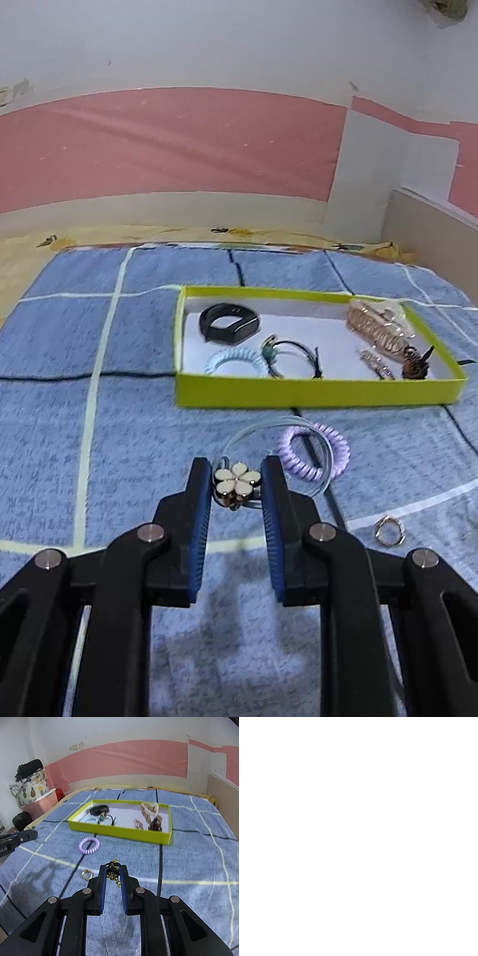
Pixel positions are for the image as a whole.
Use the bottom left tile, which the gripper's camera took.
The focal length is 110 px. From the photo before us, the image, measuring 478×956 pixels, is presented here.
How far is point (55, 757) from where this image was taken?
4.222ft

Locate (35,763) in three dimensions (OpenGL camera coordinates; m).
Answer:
(-1.051, 0.963, -0.912)

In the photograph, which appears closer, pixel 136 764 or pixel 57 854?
pixel 57 854

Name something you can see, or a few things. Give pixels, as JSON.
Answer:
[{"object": "purple coil hair tie", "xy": [89, 845]}, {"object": "small gold ring", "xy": [87, 875]}]

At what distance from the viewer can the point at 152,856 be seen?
8.73 inches

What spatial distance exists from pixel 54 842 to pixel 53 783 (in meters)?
1.954

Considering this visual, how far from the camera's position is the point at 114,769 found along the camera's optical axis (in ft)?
4.239

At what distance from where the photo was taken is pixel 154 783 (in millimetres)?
1277

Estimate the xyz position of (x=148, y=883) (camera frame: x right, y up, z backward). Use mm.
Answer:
(51, -80, -177)

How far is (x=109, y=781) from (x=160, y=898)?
1.579 metres

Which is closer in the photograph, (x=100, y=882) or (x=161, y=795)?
(x=100, y=882)

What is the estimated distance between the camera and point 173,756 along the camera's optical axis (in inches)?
37.77

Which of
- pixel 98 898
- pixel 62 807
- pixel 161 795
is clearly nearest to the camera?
pixel 98 898

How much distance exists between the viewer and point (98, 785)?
1.497 meters

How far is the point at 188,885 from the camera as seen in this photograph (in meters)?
0.160

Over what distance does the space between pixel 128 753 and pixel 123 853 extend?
4.463 ft

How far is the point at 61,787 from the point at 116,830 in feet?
6.291

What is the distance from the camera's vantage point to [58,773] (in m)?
1.487
